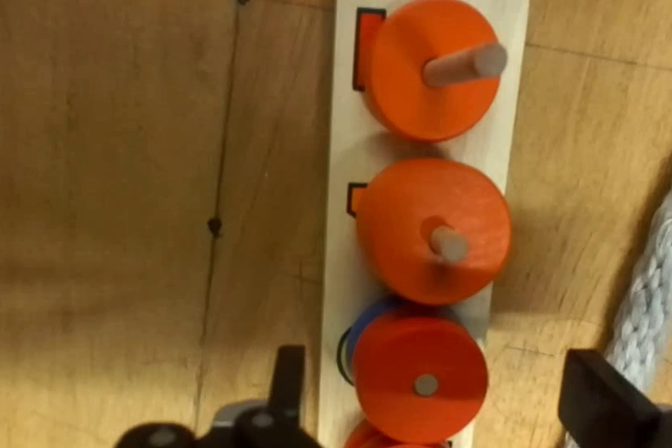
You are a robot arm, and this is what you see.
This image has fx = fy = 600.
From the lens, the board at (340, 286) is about 19 cm away.
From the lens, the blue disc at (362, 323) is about 18 cm away.
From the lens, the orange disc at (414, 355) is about 16 cm away.
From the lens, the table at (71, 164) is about 18 cm away.
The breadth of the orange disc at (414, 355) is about 4 cm.
